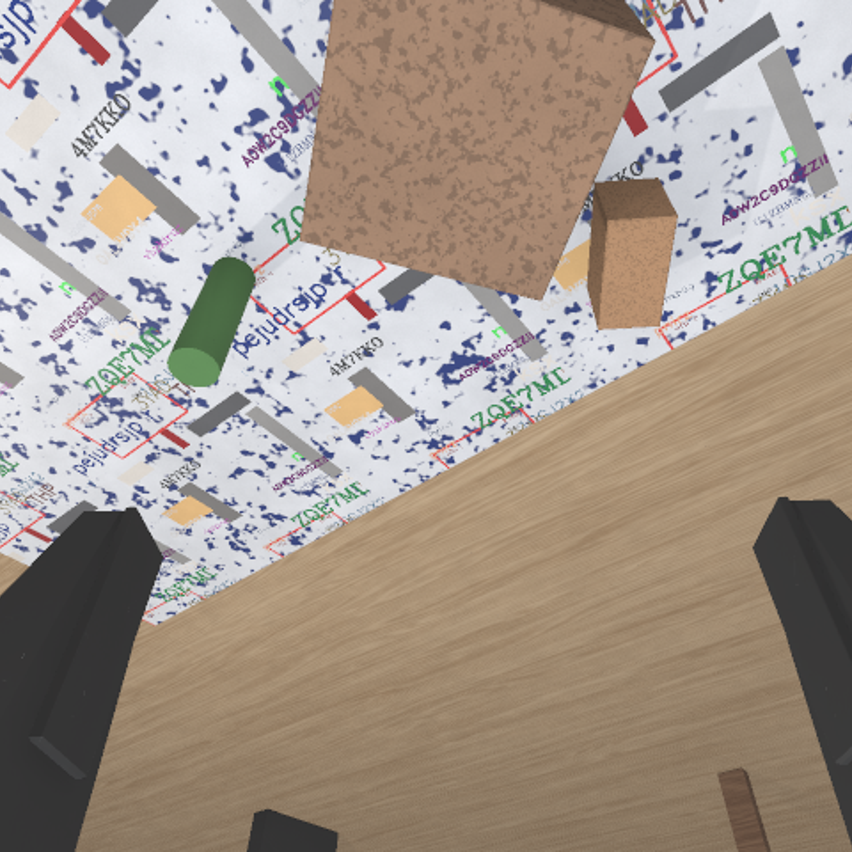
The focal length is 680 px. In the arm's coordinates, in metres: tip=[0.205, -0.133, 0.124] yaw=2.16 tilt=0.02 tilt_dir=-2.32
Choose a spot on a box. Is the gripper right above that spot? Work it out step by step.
Box: at (467, 132)
Spot straight below the gripper: (454, 125)
Error right in the image ~ 0.005 m
Error up in the image ~ -0.002 m
Image right, in the arm's axes = (cos(yaw), sin(yaw)) = (cos(2.16), sin(2.16)) = (-0.556, 0.831)
Image up, in the arm's axes = (-sin(yaw), cos(yaw)) = (-0.831, -0.556)
Move = error right * image right + error up * image up = 0.005 * (-0.556, 0.831) + (-0.002) * (-0.831, -0.556) = (-0.001, 0.005) m
Goal = tip + move = (0.205, -0.133) + (-0.001, 0.005) = (0.204, -0.128) m
Distance to move = sqrt((-0.001)**2 + 0.005**2) = 0.005 m
Lined up (within 0.02 m)? 0.005 < 0.02, so yes
